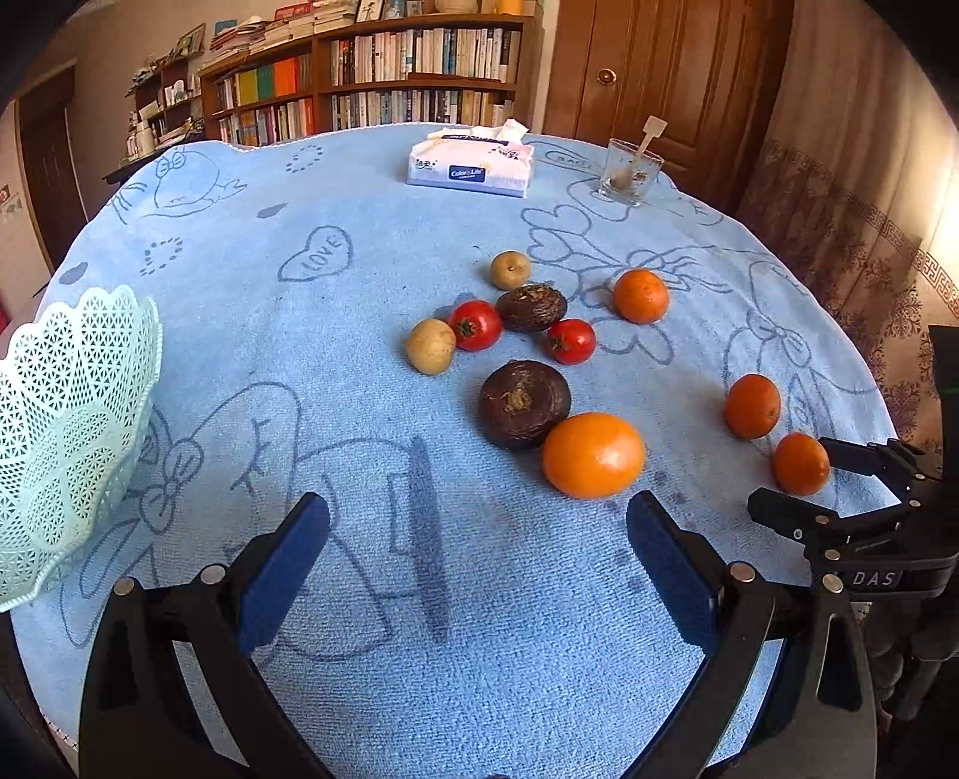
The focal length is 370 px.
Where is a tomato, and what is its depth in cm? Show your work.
Location: (475, 324)
Opposite edges: (468, 301), (484, 348)
Size in pixels = √((484 − 468)² + (348 − 301)²) = 50 px
Physical size ≈ 2.7 cm
Depth = focal length × physical size / size in pixels = 370 × 2.7 / 50 = 20.0 cm
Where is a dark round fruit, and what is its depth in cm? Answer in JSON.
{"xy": [523, 403], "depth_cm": 15.9}
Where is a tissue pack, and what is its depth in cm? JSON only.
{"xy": [471, 166], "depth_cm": 32.3}
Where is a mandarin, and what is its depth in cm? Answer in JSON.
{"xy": [640, 295], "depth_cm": 21.7}
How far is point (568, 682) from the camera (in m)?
0.100
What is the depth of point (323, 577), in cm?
11.8
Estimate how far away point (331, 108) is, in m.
1.091
